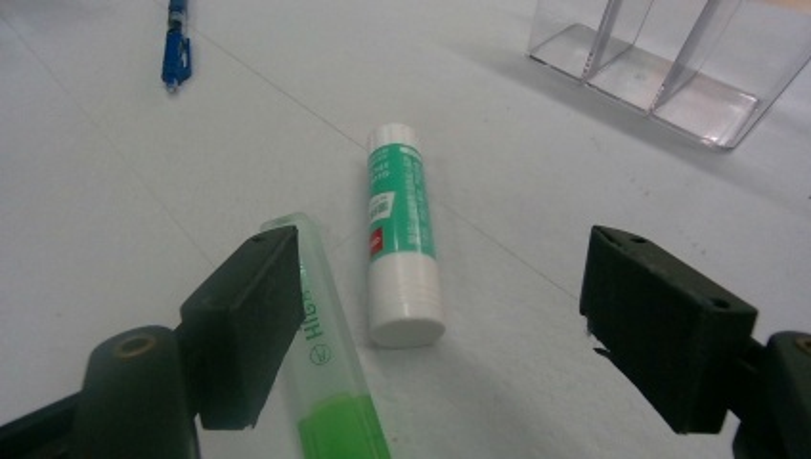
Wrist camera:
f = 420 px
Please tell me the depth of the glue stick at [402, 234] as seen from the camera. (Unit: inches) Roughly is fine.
6 inches
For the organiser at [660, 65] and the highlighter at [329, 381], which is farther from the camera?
The organiser
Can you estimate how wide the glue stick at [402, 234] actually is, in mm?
24 millimetres
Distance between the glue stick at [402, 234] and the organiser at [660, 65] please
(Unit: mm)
179 millimetres
